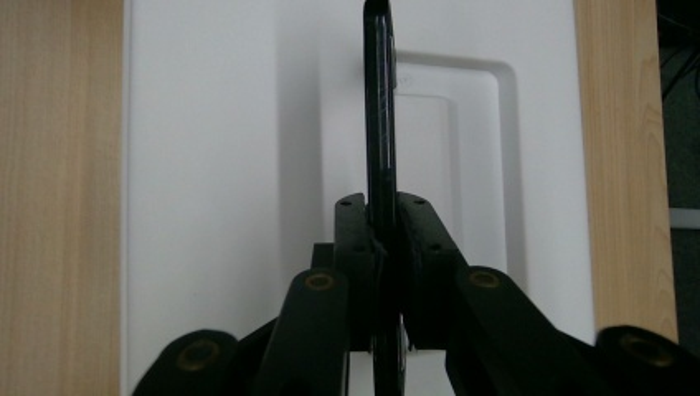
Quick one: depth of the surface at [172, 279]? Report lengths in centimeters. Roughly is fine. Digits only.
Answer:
24
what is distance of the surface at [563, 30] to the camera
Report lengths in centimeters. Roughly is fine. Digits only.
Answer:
33
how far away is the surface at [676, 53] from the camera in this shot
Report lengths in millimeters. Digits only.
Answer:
1168
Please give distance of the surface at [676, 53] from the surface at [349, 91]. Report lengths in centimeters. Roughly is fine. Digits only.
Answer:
144
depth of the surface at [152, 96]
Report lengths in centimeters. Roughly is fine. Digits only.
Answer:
25
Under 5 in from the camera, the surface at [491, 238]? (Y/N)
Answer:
N.
